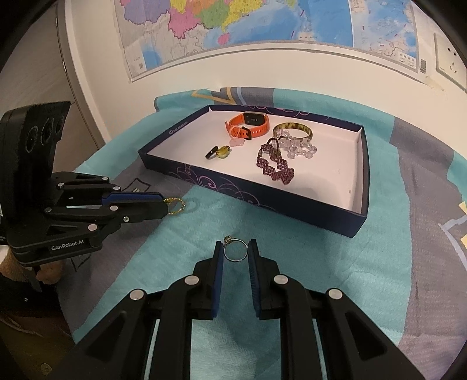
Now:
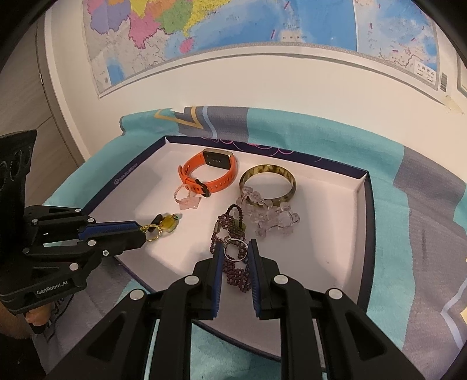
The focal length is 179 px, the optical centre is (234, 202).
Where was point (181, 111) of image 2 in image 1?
[218, 90]
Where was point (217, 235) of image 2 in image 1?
[260, 157]
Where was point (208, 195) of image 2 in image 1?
[250, 138]
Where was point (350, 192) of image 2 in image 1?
[352, 142]
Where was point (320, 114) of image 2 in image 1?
[328, 93]
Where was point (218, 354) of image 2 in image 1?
[268, 227]
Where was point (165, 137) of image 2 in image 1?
[208, 106]
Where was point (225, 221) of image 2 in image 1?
[266, 148]
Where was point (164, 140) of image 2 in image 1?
[207, 108]
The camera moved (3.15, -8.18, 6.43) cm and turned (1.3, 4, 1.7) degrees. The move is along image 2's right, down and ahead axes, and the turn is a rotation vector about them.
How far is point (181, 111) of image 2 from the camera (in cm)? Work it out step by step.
In image 1: (218, 90)
Lens distortion: too large to triangulate
Estimated depth ≈ 32.4 cm
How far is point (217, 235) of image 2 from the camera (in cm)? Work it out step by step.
In image 1: (260, 157)
Lens distortion: small
Corrected for the turn = (260, 157) rotated by (-1.3, -4, -1.7) degrees = (246, 161)
Disparity in y = 161 - 235 = -74 px
Pixels from centre = 161 - 202 = -41 px
Depth = (focal length · move down - pixels from centre · move ahead) / disparity = (179 · (-8.18) - (-41) · 6.43) / (-74) = (-1464.22 - (-263.63)) / (-74) = -1200.59 / (-74) = 16.2 cm
